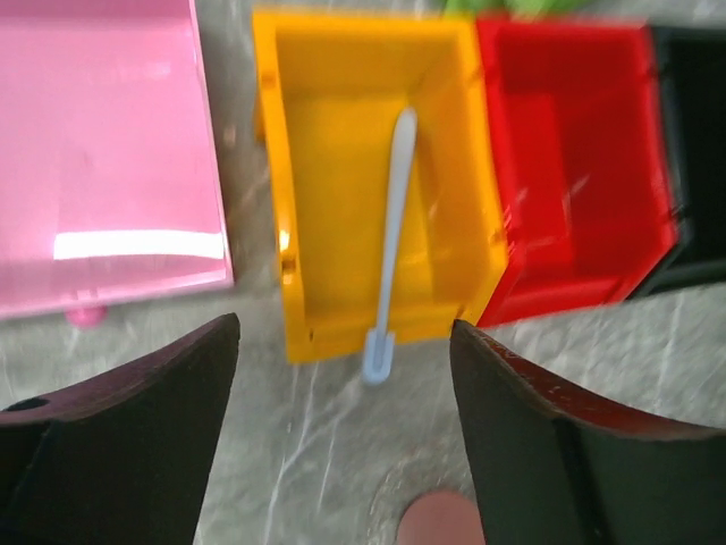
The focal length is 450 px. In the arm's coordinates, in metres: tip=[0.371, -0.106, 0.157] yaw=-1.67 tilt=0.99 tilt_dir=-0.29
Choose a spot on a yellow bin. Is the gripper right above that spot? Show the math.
Yellow bin: at (338, 76)
Where the gripper would land: (306, 322)
Gap right in the image ≈ 0.019 m
Gap up in the image ≈ 0.148 m
Image right, in the arm's axes = (cos(yaw), sin(yaw)) = (cos(-1.67), sin(-1.67)) = (-0.099, -0.995)
Image up, in the arm's axes = (-sin(yaw), cos(yaw)) = (0.995, -0.099)
Move = gap right × image right + gap up × image up = 0.019 × (-0.099, -0.995) + 0.148 × (0.995, -0.099) = (0.145, -0.034) m
Target = tip + move = (0.371, -0.106) + (0.145, -0.034) = (0.516, -0.140) m
Distance to move = √(0.145² + (-0.034)²) = 0.149 m
Lined up (within 0.02 m)? 0.149 ≥ 0.02, so no
